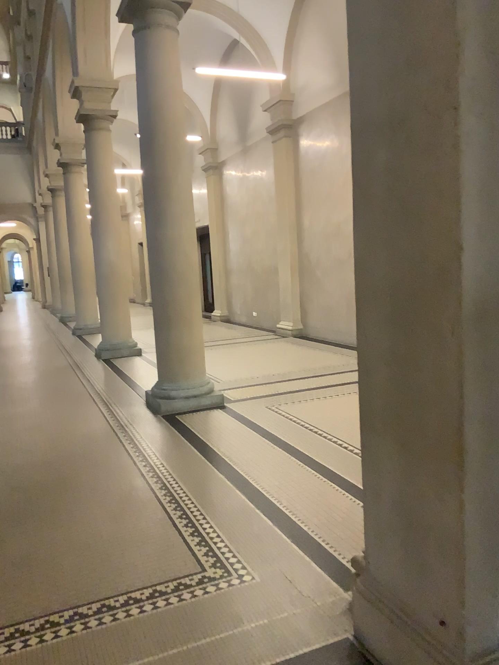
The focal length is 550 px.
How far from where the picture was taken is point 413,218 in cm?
174

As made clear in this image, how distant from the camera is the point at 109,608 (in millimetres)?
2510

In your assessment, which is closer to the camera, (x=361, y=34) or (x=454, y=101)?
(x=454, y=101)

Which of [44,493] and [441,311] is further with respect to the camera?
[44,493]

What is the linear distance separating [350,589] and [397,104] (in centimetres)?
204

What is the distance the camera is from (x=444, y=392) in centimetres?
168

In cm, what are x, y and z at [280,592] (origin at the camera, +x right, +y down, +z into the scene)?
(15, 124, 256)

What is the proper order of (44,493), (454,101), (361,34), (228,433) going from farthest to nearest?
(228,433), (44,493), (361,34), (454,101)

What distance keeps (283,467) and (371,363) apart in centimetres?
225

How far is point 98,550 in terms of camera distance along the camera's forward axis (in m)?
3.04

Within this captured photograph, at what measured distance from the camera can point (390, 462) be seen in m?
1.99

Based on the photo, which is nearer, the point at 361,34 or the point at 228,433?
the point at 361,34

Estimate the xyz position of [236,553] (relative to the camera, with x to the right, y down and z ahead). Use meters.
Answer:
(-0.06, 1.21, 2.93)

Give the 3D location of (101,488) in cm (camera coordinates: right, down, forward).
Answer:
(-104, 115, 390)

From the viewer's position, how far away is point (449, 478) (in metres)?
1.69

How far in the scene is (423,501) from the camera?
1.81 meters

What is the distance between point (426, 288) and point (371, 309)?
0.31 metres

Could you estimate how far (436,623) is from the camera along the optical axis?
1.82 meters

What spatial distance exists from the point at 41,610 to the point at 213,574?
80 cm

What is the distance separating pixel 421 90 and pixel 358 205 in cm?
46

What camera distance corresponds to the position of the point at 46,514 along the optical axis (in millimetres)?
3549

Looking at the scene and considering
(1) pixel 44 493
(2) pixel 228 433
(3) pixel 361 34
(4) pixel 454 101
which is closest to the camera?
(4) pixel 454 101

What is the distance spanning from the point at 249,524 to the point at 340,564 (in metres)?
0.65
